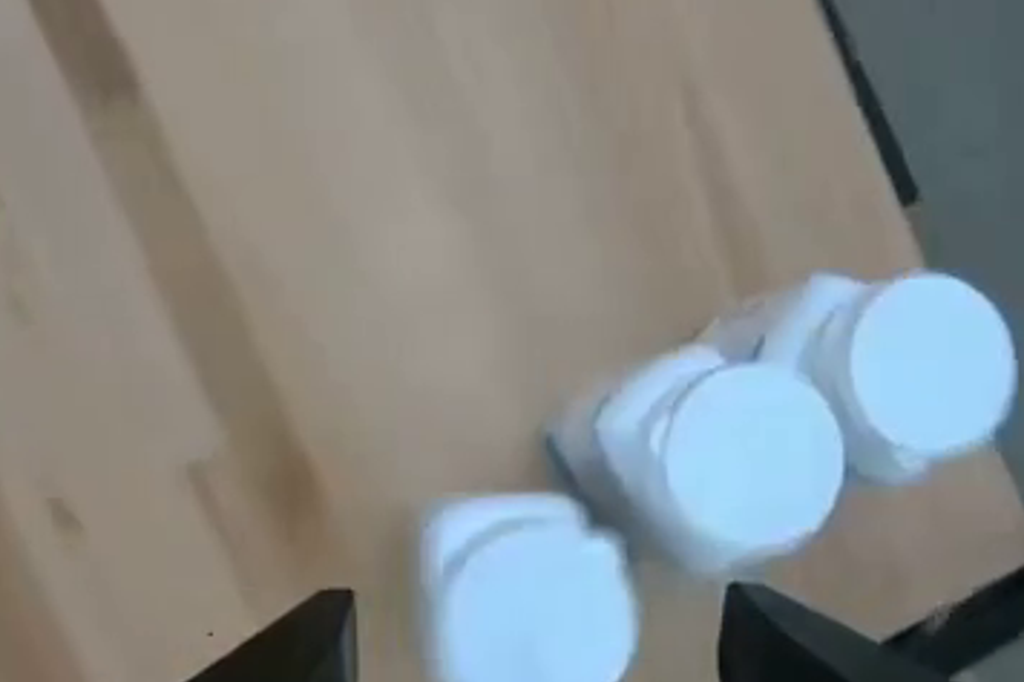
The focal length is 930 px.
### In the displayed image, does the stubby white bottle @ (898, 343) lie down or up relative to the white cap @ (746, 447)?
up

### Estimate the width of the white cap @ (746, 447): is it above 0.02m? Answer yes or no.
yes

